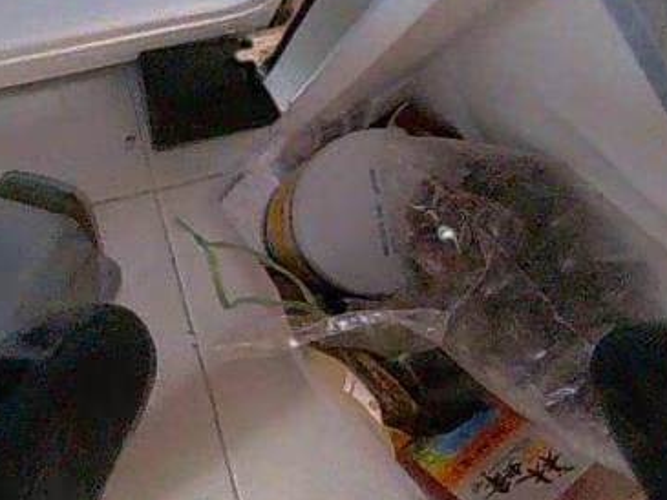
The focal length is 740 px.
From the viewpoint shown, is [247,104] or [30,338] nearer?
[30,338]

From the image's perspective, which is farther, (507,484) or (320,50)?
(320,50)

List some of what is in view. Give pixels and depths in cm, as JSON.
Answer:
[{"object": "bagged white lid", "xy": [359, 210], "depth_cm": 36.3}]

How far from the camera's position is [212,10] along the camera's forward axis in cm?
46.3

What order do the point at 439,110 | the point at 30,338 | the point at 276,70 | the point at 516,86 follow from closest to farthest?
the point at 30,338, the point at 516,86, the point at 439,110, the point at 276,70

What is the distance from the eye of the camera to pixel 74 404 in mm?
79

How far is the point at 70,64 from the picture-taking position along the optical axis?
0.47 m

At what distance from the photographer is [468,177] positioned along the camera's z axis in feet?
1.09

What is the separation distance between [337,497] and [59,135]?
1.091 feet

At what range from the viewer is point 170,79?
51.1 cm

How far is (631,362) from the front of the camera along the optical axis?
0.316 feet

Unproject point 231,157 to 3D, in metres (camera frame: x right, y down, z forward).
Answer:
(-0.076, -0.069, 0.548)

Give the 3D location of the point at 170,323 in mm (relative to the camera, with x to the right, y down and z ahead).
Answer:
(-119, 54, 537)

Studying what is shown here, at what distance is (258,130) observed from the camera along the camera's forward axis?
0.55m

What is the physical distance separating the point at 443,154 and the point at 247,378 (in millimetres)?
271

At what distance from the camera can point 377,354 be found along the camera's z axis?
0.37 metres

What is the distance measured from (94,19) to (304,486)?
35.3cm

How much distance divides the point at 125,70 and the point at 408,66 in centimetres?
25.4
